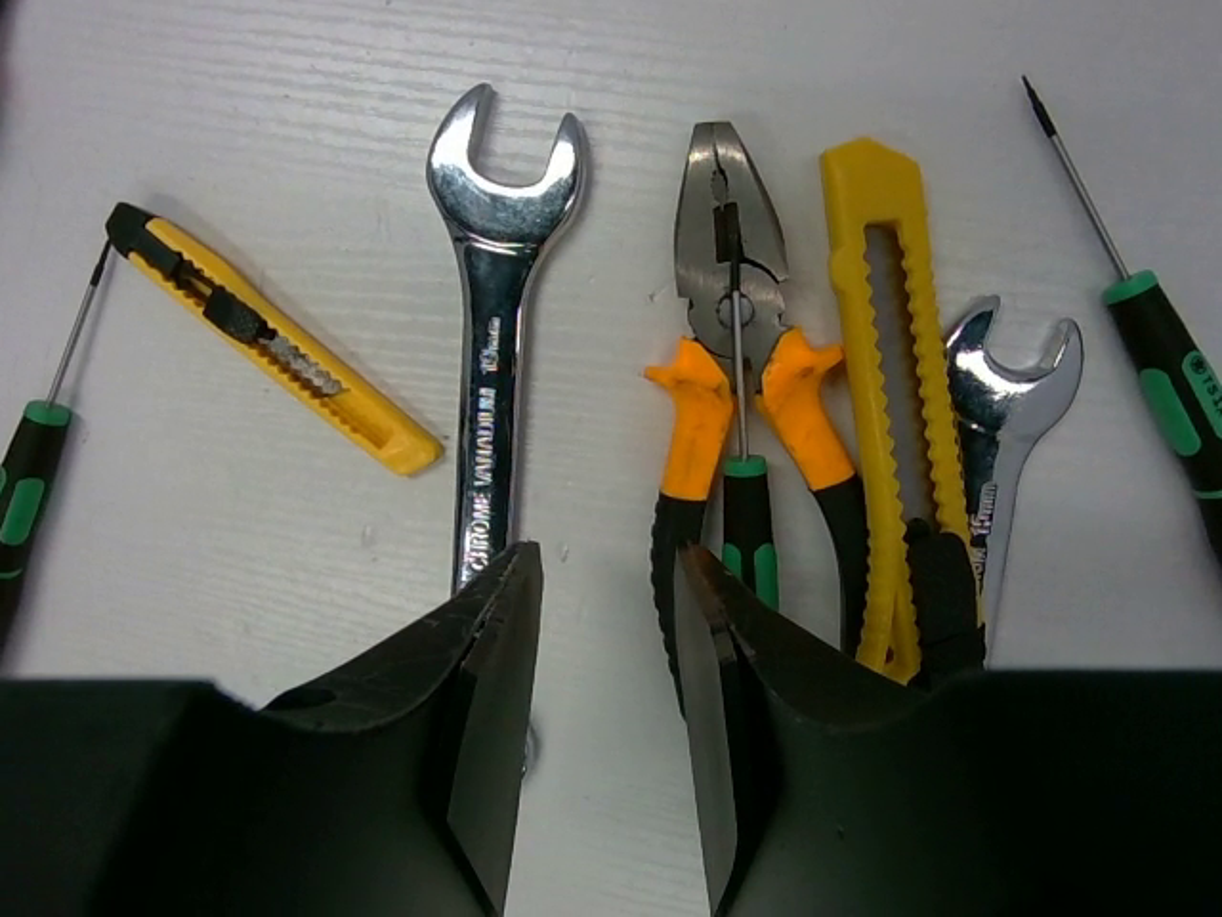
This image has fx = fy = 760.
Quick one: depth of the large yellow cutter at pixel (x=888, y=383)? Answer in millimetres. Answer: 166 mm
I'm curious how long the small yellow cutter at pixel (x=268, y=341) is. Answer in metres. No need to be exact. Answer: 0.10 m
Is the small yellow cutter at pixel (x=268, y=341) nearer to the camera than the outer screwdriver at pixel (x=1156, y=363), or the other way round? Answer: the outer screwdriver
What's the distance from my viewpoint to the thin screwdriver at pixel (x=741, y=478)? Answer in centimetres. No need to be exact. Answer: 17 cm
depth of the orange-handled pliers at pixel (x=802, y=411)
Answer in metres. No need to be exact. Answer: 0.17 m
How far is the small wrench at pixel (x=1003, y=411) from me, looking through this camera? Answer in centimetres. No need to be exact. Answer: 17 cm
